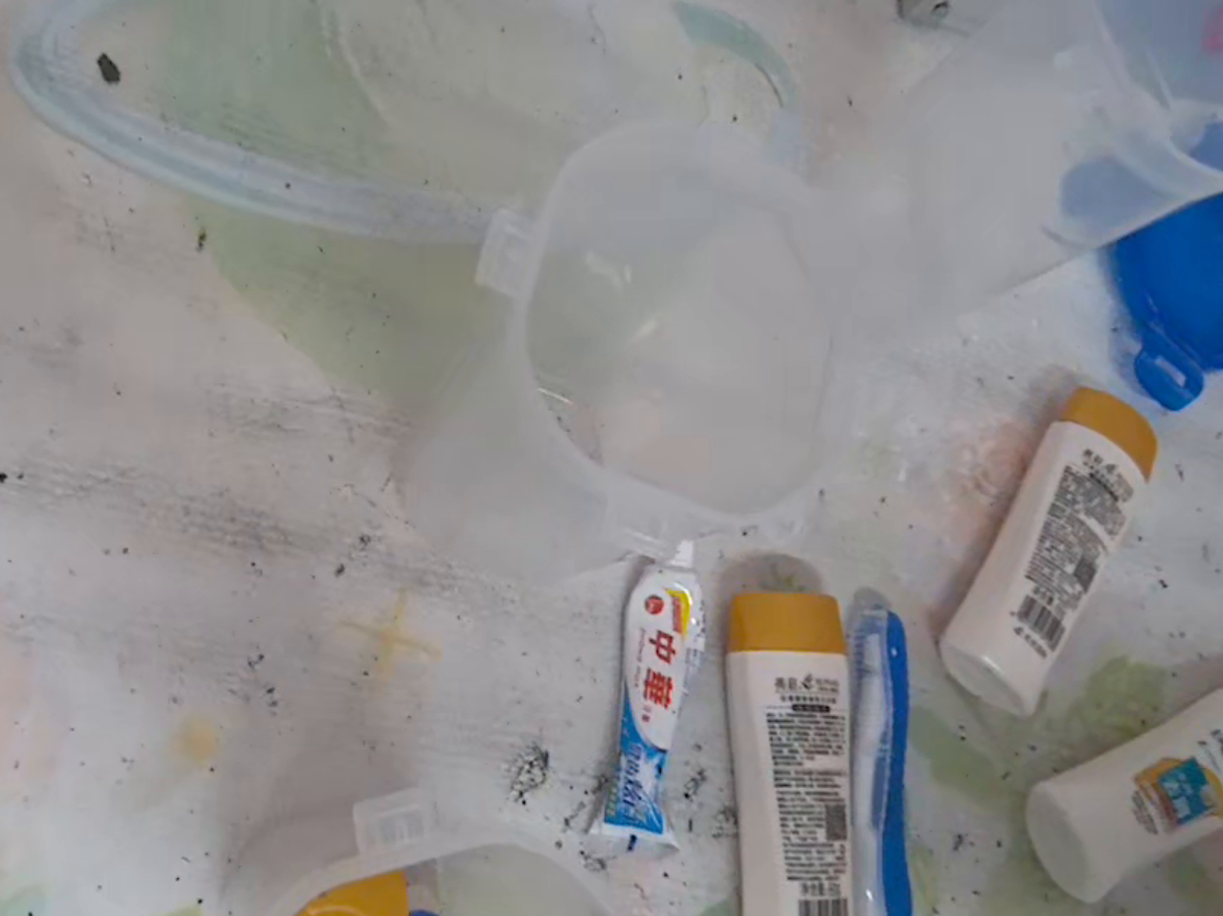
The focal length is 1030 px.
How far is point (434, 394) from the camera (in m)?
0.336
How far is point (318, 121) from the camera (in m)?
0.341
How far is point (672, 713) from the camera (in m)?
0.322
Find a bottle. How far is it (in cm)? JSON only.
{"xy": [1090, 464], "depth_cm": 37.4}
